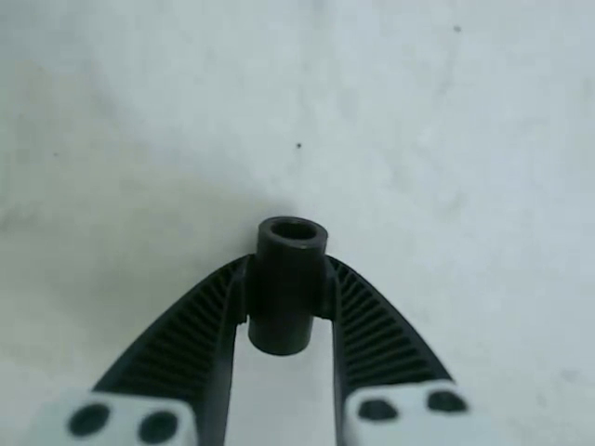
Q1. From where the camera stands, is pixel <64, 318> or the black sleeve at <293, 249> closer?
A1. The black sleeve at <293, 249>, it seems.

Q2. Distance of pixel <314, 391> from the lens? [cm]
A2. Estimated at 14.5 cm.

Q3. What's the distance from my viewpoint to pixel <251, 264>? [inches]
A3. 4.8 in, roughly.

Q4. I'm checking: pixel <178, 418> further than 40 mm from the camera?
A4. yes

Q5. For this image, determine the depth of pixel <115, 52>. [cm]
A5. It's roughly 10.9 cm from the lens.

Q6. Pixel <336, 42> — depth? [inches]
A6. Pixel <336, 42> sits about 4.3 in away.

